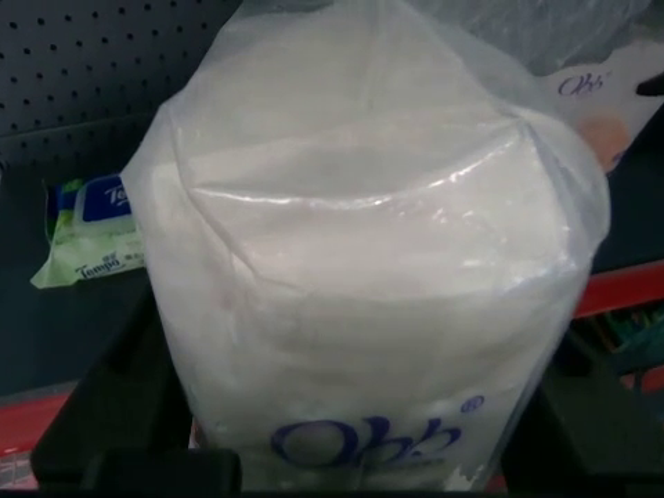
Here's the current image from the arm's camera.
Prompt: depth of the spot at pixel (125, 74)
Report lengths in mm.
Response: It's 474 mm away.

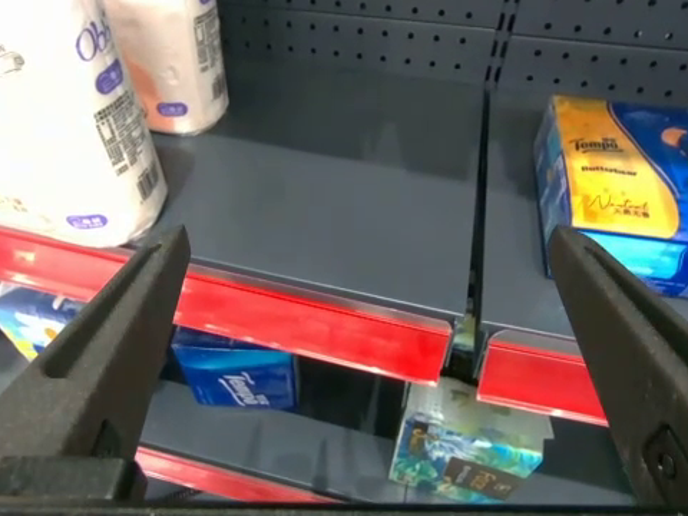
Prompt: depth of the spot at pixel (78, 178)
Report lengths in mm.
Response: It's 265 mm away.

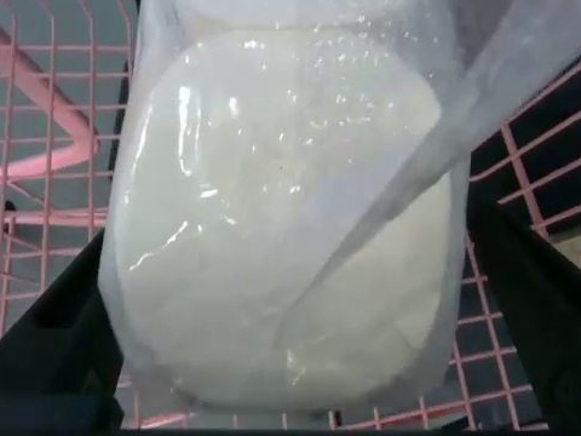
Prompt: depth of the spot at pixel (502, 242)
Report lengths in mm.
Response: It's 106 mm away.

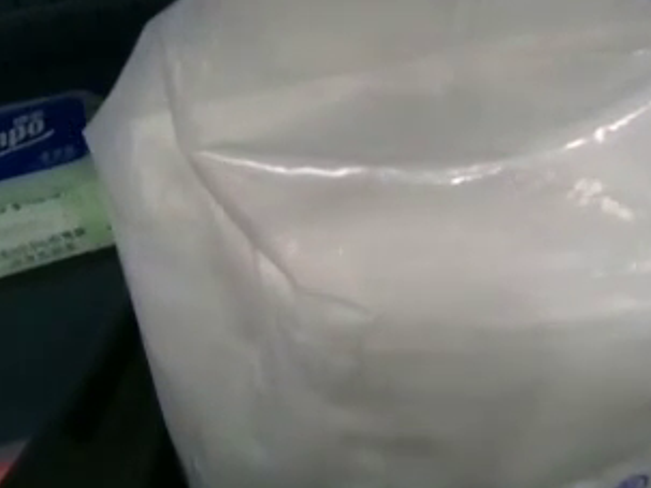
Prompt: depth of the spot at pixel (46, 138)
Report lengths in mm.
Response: It's 396 mm away.

